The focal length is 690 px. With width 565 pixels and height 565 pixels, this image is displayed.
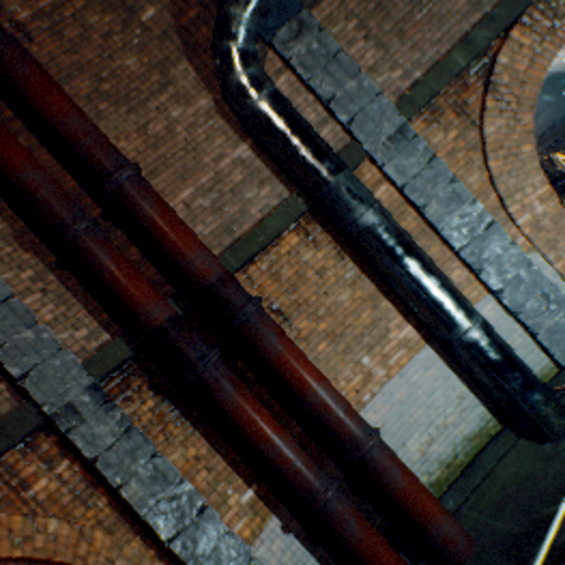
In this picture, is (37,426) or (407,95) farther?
(407,95)

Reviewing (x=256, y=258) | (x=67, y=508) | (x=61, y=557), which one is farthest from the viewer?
(x=256, y=258)

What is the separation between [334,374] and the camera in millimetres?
8938

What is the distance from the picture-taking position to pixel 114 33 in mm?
9509

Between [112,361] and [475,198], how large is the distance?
534 centimetres

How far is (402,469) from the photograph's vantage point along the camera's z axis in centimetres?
805

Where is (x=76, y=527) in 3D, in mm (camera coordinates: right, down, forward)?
(-1999, 2391, 6524)

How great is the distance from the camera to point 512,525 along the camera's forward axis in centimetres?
794

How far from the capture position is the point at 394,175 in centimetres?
941

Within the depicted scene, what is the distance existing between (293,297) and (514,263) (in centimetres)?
305

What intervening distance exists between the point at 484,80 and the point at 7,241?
256 inches

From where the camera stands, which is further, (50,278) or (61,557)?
(50,278)

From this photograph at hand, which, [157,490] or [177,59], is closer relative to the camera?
[157,490]

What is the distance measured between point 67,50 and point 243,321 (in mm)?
4379

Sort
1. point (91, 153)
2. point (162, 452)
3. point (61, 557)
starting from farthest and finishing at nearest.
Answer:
point (91, 153) → point (162, 452) → point (61, 557)

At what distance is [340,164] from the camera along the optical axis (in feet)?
29.6

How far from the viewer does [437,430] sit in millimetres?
9070

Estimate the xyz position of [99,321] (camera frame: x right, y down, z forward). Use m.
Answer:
(-2.14, 0.48, 8.07)

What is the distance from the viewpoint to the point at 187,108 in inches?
372

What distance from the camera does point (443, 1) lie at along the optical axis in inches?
375

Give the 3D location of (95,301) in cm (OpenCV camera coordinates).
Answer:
(-221, 26, 816)

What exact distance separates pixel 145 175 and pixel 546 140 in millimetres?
20949

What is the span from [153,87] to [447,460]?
6.35m
